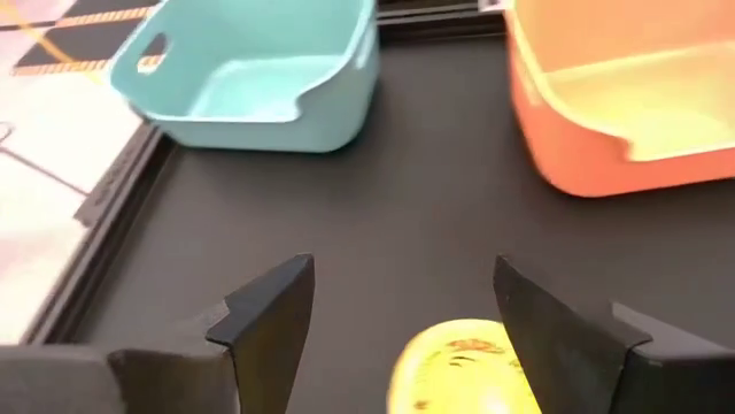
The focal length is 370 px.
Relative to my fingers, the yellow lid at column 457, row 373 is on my right.
